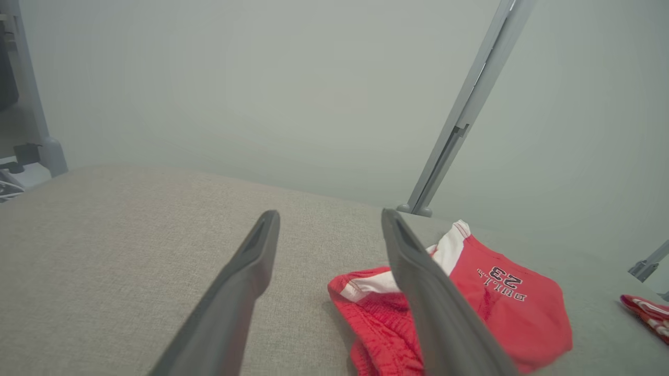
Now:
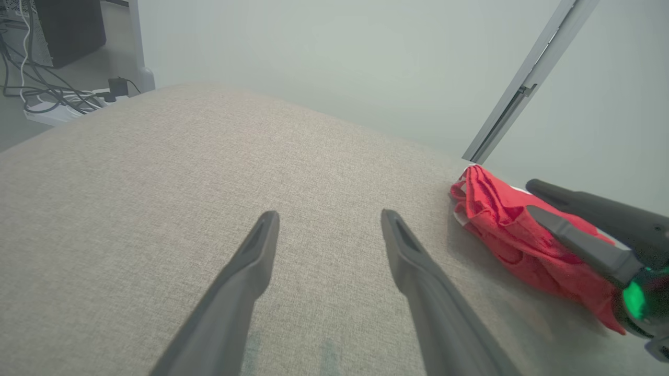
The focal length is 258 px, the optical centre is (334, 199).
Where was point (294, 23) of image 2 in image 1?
[217, 81]
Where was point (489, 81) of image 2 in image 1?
[425, 123]
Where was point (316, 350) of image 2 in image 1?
out of view
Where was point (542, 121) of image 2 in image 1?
[480, 155]
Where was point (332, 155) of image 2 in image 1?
hidden
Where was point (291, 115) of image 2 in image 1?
[210, 201]
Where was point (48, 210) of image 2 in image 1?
out of view
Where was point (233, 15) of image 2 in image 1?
[146, 77]
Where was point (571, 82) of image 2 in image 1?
[500, 117]
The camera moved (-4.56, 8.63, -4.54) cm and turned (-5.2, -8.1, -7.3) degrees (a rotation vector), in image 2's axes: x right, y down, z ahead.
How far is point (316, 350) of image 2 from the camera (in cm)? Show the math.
Match in image 1: out of view, so can't triangulate
Depth by eye: about 15.7 cm
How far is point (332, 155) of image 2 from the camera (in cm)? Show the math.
Match in image 1: hidden, so can't triangulate
Depth by eye: about 32.6 cm
